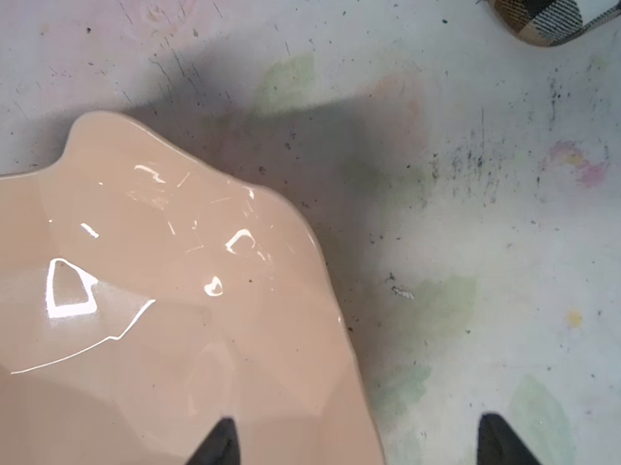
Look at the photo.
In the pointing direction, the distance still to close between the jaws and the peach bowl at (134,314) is 5.0 in.
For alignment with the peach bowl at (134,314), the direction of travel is left.
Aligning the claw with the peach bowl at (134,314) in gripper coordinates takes 4.9 in to the left and 3.3 in down.
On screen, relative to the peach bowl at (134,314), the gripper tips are lower.
